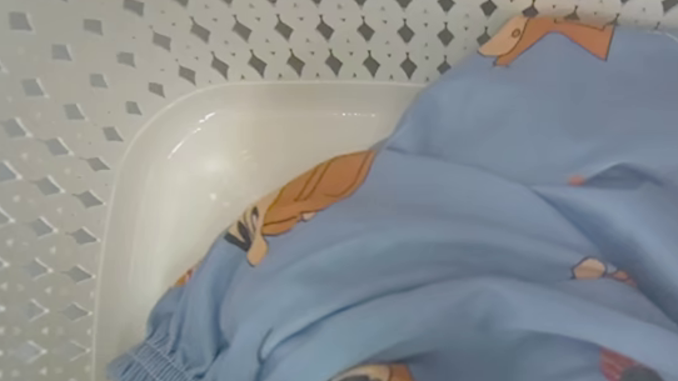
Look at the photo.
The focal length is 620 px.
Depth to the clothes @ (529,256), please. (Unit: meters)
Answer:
About 0.119 m.
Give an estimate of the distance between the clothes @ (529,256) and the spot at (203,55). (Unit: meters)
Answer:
About 0.113 m.
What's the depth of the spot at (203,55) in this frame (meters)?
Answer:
About 0.191 m.
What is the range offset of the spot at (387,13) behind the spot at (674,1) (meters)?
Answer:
About 0.028 m.
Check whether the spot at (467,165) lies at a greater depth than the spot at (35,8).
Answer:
No.
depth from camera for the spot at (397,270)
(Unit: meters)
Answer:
About 0.125 m.
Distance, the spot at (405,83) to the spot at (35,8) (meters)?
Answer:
About 0.089 m.
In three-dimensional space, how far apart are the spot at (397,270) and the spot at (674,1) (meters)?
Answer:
About 0.091 m.
